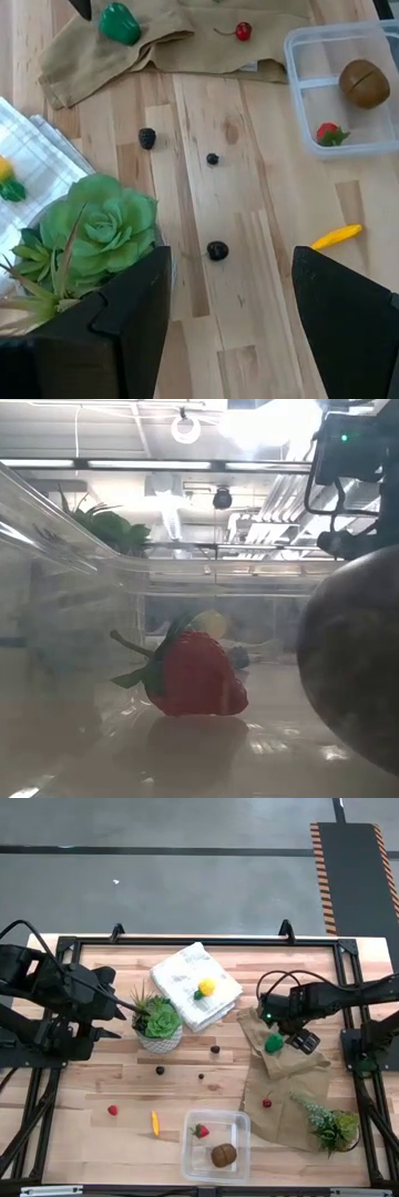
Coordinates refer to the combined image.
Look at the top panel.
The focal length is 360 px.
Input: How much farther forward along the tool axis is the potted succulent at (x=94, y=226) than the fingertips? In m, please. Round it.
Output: 0.17
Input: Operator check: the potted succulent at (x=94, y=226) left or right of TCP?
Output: left
